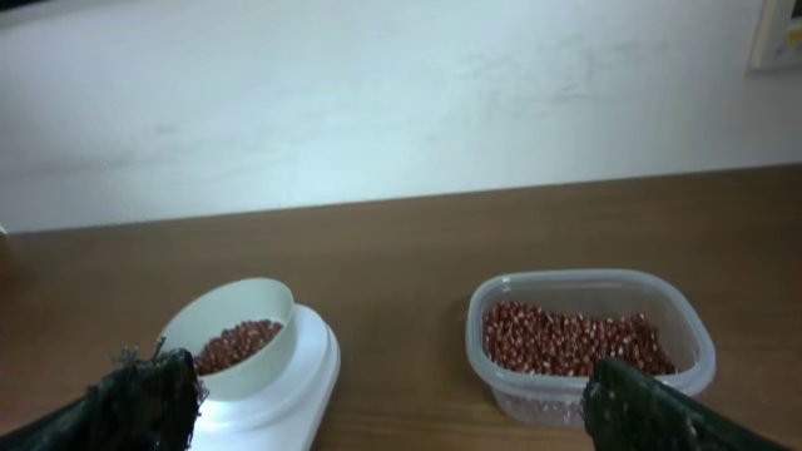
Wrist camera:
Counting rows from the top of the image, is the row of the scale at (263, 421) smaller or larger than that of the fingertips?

larger

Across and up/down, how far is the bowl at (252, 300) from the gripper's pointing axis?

14.7 cm to the left, 16.7 cm down

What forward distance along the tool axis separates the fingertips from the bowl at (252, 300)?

26.6 cm

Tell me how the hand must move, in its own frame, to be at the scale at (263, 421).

11.0 cm to the left, 21.0 cm down, 15.9 cm forward

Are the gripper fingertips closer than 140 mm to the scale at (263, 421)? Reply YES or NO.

NO

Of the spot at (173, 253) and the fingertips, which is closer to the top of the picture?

the spot at (173, 253)

